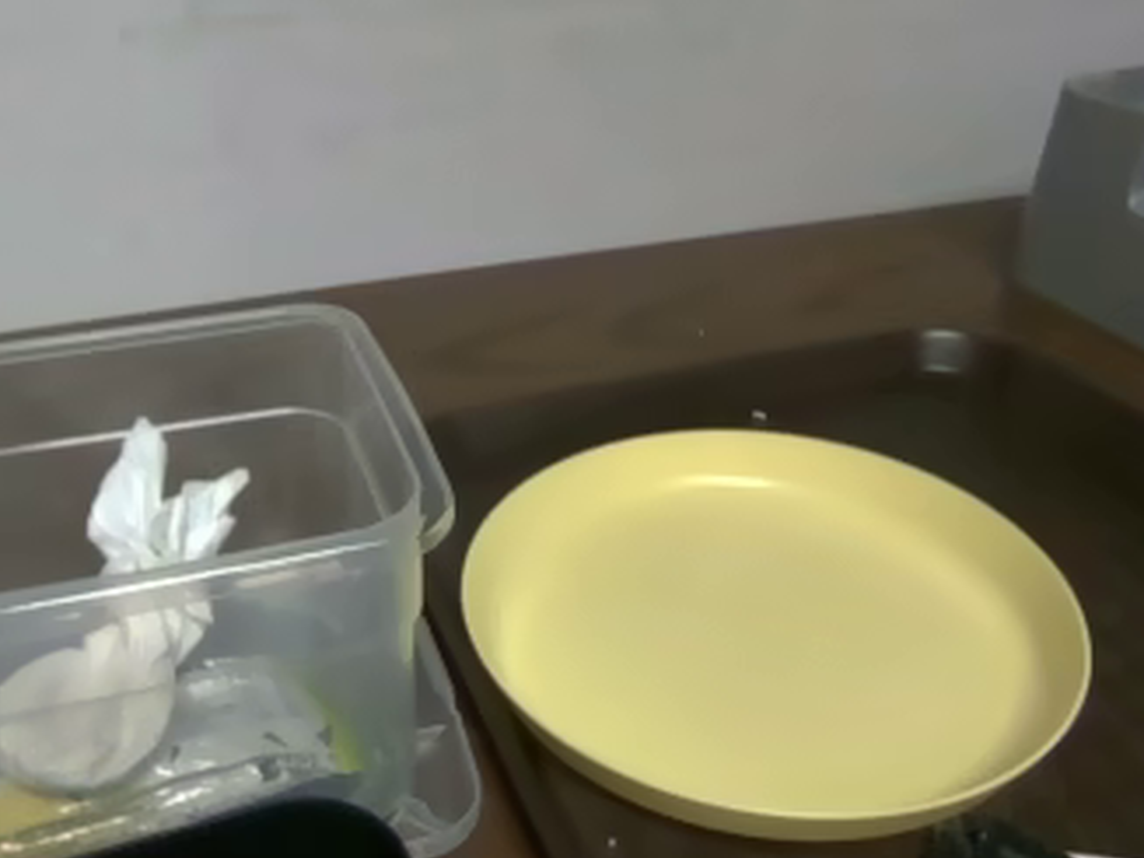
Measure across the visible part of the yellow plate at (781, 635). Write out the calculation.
Real size: about 18.1 cm
Edges: (462, 584), (1087, 688)
Size in the image = sqrt((1087 - 462)^2 + (688 - 584)^2) = 634 px
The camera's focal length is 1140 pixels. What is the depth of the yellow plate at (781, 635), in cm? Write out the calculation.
Depth = focal length * real size / size in the image = 1140 * 18.1 / 634 = 32.5 cm
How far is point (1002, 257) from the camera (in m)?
0.616
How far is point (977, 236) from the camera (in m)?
0.642
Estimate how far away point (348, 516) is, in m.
0.335
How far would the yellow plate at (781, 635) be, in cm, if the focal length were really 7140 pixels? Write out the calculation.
Depth = focal length * real size / size in the image = 7140 * 18.1 / 634 = 203.8 cm
